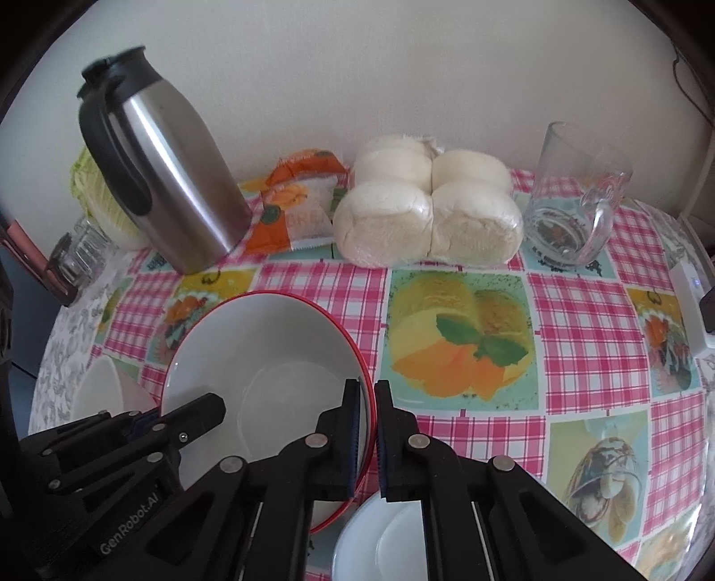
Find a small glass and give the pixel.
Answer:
(80, 259)

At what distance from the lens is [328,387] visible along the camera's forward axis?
0.152 m

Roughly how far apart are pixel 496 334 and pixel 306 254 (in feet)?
0.599

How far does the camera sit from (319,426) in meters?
0.090

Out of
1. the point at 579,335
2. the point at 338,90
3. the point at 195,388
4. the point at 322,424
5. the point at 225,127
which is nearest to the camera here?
the point at 322,424

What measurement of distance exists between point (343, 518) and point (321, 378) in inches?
3.80

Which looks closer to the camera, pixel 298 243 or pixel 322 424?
pixel 322 424

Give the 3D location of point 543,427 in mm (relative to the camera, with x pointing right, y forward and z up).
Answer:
(123, 146, -77)

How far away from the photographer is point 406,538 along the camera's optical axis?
0.110 metres

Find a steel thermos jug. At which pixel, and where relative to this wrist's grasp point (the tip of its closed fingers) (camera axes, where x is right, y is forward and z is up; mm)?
(165, 179), offset (-184, 53, 162)

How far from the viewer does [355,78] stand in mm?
249

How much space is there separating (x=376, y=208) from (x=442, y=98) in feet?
0.777

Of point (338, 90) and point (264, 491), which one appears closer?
point (264, 491)

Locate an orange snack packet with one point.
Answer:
[295,209]

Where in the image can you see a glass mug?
(576,205)

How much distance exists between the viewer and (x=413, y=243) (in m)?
0.198

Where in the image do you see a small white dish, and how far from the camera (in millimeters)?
(384, 545), 108 millimeters

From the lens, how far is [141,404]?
0.186 metres

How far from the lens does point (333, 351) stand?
0.137m

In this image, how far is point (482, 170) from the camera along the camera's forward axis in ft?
0.585

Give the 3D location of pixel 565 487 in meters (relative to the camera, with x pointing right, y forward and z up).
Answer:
(0.139, 0.121, -0.119)

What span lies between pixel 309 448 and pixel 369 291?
158 millimetres
